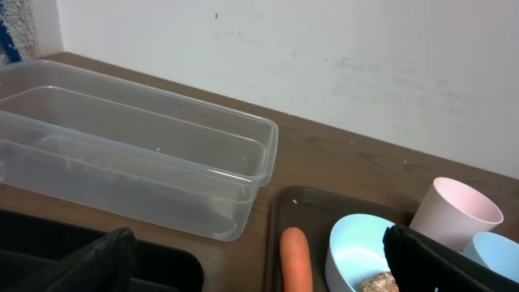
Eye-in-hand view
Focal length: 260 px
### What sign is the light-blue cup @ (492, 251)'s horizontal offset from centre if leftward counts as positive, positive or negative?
negative

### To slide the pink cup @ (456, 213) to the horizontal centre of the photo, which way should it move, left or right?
left

